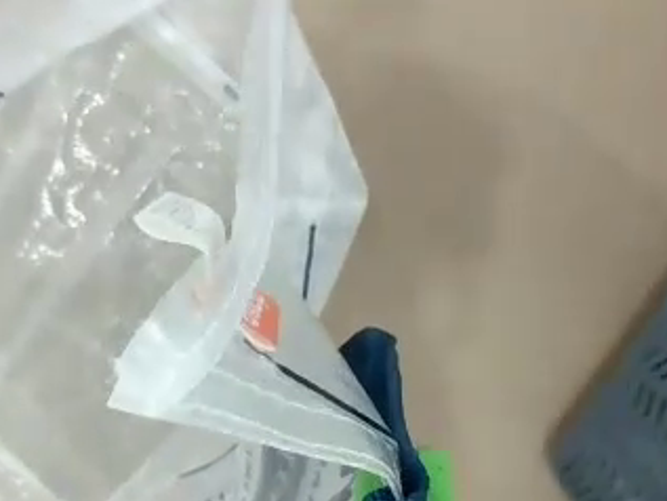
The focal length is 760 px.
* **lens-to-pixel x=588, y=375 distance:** 15.5 inches.
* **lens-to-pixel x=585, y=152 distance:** 14.8 inches.
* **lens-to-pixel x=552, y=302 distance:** 15.2 inches.
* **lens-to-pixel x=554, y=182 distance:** 14.9 inches.
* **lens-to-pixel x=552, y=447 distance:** 15.6 inches.
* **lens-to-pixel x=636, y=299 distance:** 15.3 inches.
